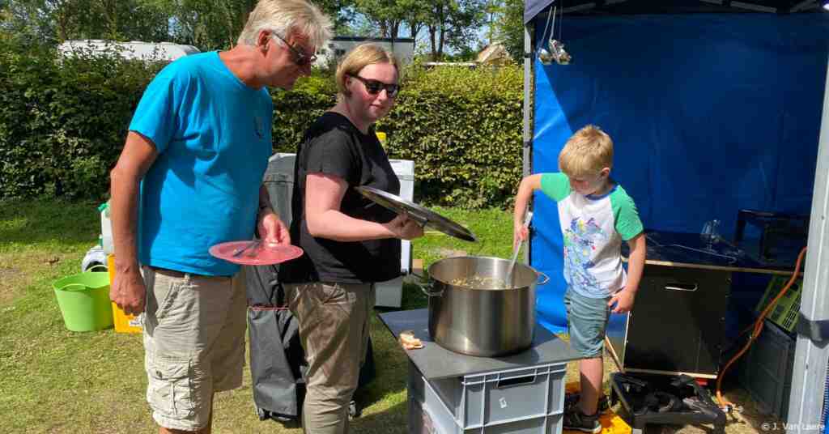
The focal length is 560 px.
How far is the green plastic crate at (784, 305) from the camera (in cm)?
308.4
